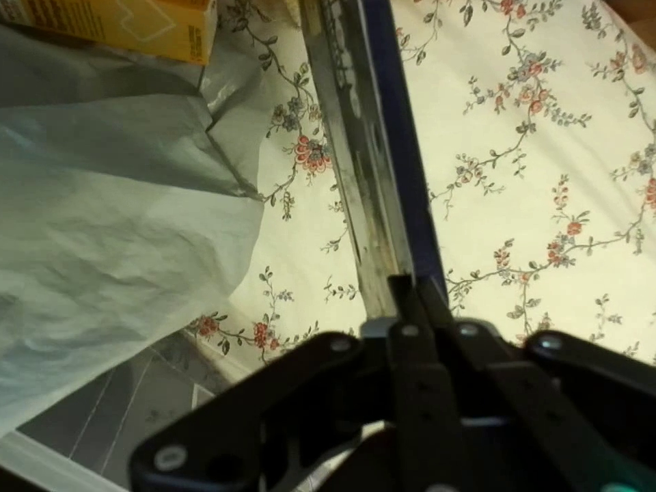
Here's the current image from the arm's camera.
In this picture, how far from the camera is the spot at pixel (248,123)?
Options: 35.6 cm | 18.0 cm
35.6 cm
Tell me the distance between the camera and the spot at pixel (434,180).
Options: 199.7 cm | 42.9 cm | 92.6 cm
42.9 cm
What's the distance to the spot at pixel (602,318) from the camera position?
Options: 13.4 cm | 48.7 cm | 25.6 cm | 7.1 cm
48.7 cm
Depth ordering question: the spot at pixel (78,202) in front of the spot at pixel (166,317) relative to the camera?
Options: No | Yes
Yes
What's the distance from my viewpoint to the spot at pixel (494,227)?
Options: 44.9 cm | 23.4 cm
44.9 cm
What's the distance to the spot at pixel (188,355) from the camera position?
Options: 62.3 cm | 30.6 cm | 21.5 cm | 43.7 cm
43.7 cm
